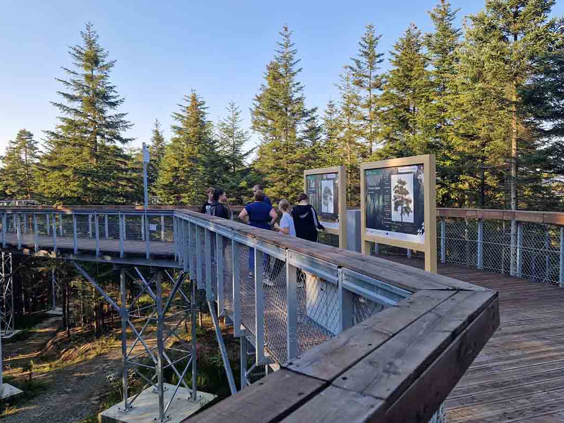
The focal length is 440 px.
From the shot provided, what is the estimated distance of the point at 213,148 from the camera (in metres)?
30.4

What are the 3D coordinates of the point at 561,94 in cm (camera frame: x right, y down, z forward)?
(1088, -455, 1737)

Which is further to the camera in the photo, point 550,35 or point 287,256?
point 550,35

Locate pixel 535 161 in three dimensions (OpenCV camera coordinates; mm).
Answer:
(10001, -1962, 17610)

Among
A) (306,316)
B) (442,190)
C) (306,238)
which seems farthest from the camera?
(442,190)

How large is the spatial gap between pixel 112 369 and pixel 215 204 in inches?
563

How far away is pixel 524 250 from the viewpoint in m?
8.68

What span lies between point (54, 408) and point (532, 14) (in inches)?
977

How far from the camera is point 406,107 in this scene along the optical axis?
91.0 ft

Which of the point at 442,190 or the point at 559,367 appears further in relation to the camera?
the point at 442,190

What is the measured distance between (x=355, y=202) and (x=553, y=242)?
18325 mm

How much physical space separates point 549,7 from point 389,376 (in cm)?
2353

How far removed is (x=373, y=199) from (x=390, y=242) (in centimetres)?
84

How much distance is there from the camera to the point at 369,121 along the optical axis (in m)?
31.3

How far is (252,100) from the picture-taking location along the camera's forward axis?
3661cm

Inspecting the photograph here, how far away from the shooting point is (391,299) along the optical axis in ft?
6.51

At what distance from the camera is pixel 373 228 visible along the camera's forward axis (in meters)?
7.48

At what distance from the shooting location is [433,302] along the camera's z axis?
168 cm

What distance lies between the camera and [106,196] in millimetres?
25812

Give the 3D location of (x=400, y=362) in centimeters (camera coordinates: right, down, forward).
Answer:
(30, 38, 112)

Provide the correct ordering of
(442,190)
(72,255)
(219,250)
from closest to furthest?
(219,250) → (72,255) → (442,190)

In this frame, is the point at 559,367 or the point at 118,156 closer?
the point at 559,367

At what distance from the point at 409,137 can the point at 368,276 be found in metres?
25.1
